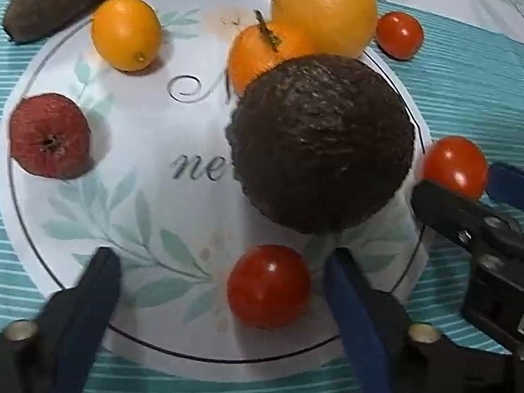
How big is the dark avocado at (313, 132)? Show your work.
Real size ~ 5.6 cm
Opposite edges: (273, 69), (368, 218)
Size in pixels = sqrt((368 - 273)**2 + (218 - 69)**2) = 177 px
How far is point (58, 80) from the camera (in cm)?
16.6
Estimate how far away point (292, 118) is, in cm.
10.8
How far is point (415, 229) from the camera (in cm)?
15.2
